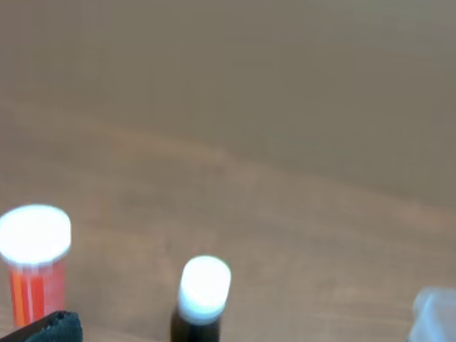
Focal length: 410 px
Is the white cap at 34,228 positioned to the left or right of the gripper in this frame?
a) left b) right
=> a)
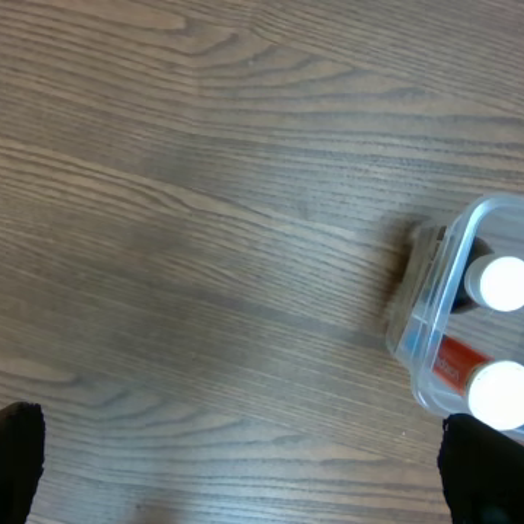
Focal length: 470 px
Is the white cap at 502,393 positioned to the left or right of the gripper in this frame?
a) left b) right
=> b)
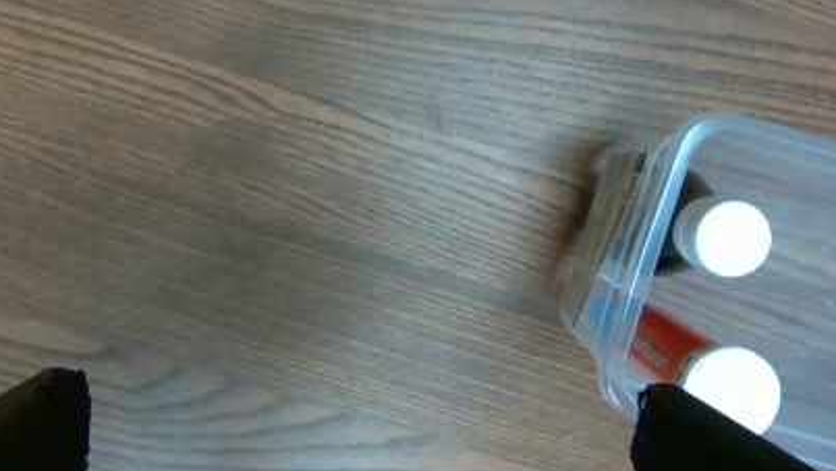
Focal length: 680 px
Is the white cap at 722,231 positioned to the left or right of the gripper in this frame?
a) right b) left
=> a)
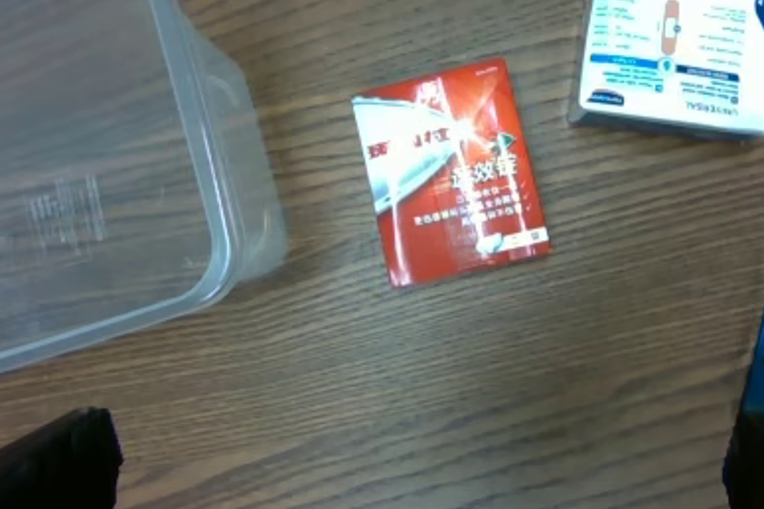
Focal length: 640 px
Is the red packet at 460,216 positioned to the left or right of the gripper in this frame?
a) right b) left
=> a)
